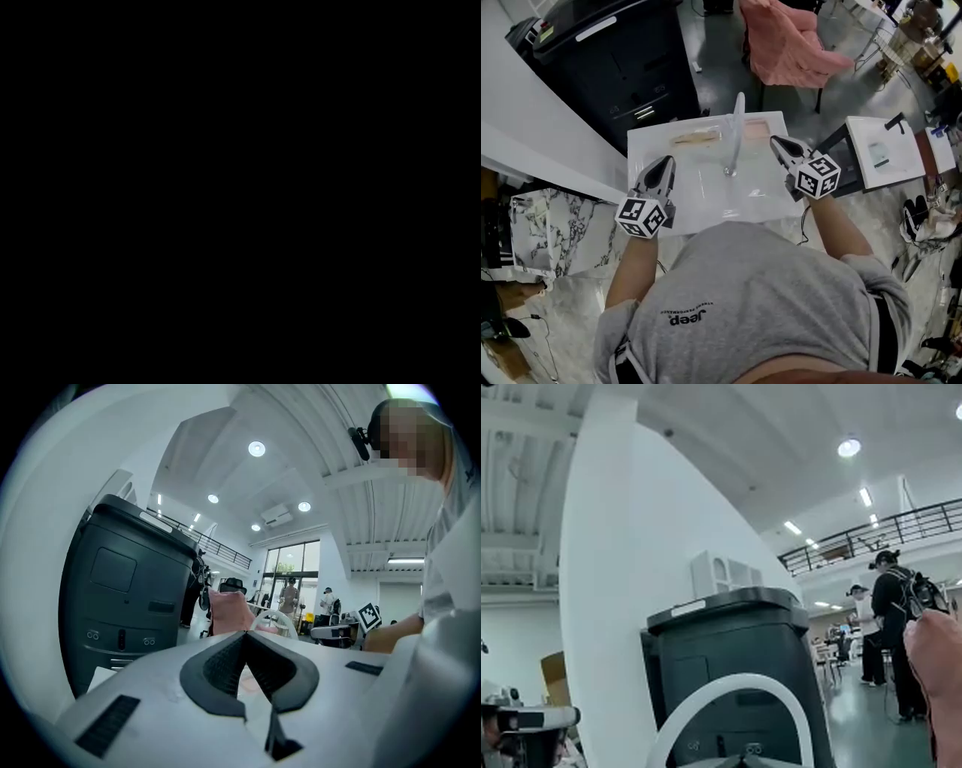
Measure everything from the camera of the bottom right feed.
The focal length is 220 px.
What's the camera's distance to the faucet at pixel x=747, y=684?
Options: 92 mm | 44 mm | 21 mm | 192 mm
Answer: 192 mm
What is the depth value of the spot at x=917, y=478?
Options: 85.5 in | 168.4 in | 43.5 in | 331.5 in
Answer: 168.4 in
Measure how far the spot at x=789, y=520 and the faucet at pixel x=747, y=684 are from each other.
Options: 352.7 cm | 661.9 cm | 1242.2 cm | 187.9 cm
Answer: 661.9 cm
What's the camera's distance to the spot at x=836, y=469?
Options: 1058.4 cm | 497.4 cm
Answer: 497.4 cm
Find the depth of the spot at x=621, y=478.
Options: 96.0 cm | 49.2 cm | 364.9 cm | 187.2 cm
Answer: 96.0 cm
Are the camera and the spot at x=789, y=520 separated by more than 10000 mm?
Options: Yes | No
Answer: No
